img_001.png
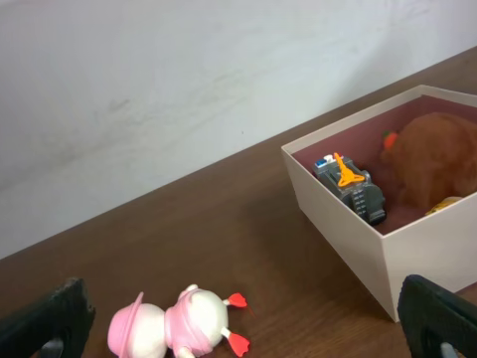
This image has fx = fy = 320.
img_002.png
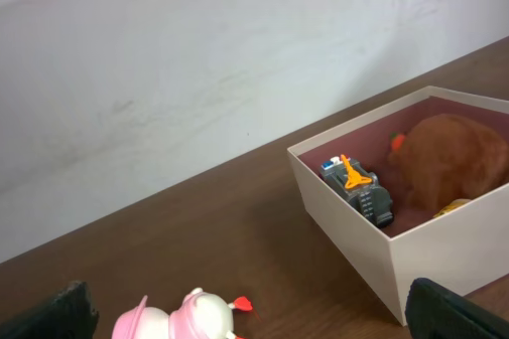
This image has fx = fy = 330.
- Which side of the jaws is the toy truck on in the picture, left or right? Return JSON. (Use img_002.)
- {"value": "right"}
